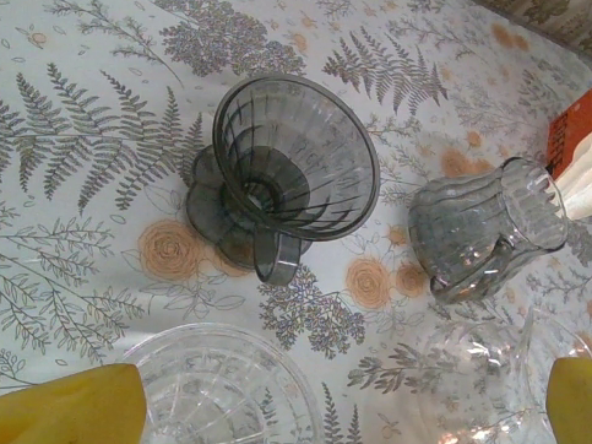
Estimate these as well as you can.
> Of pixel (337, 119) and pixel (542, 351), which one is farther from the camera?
Pixel (542, 351).
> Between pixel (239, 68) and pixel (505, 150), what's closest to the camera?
Pixel (239, 68).
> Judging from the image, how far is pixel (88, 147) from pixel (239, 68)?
Around 13.7 cm.
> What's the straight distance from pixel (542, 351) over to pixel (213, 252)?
Around 31.1 cm.
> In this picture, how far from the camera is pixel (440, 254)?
Around 35.8 cm.
